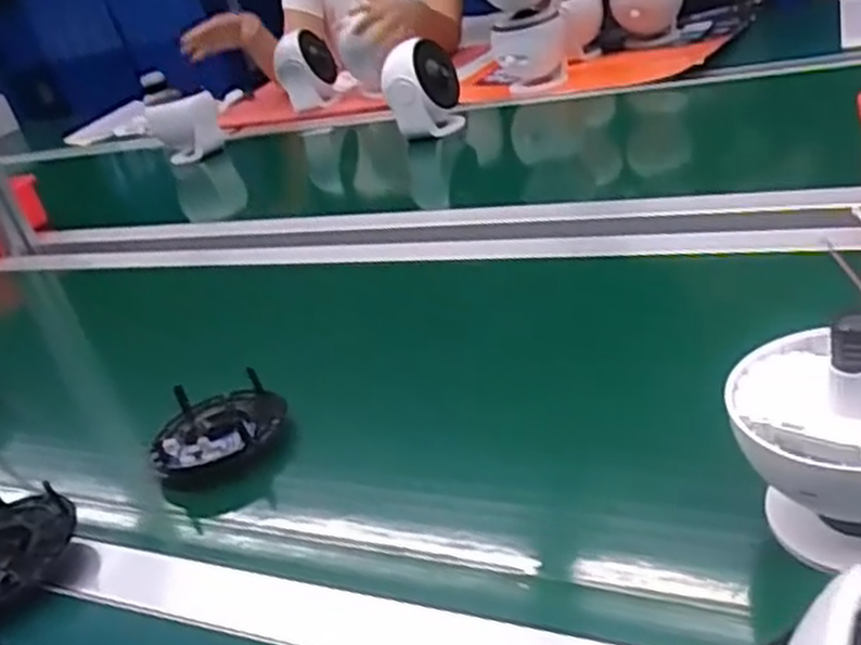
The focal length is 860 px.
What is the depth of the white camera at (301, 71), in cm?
151.8
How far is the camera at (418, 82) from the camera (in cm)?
123.6
